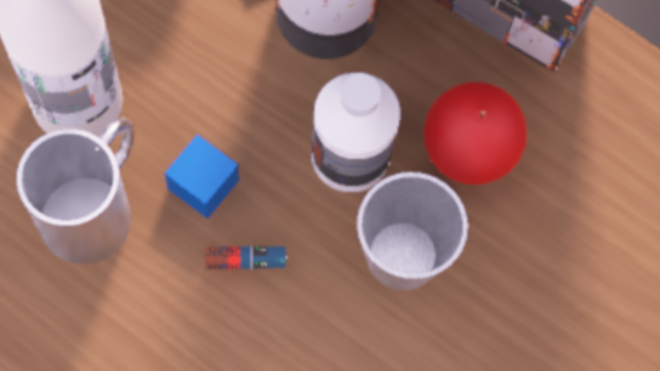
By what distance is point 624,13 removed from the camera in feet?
6.644

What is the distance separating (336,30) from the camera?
1.251 metres

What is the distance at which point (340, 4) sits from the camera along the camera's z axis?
120.3 cm

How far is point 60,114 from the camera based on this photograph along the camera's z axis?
3.974 ft

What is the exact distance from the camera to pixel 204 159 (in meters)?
1.232

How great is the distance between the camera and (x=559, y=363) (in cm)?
123.6

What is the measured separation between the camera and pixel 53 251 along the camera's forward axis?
1241mm

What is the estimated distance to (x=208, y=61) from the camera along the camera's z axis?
130.3 cm

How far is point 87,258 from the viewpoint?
123.0 centimetres
